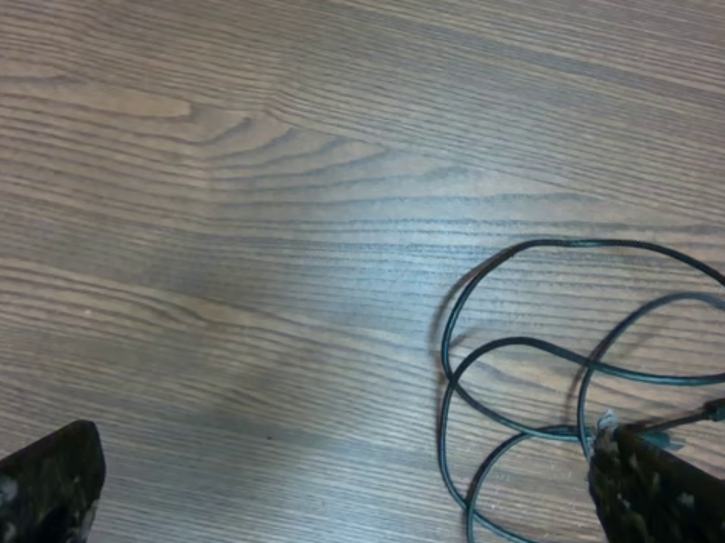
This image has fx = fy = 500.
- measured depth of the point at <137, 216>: 315 mm
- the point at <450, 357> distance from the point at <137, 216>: 222 mm
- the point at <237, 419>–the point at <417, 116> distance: 231 mm
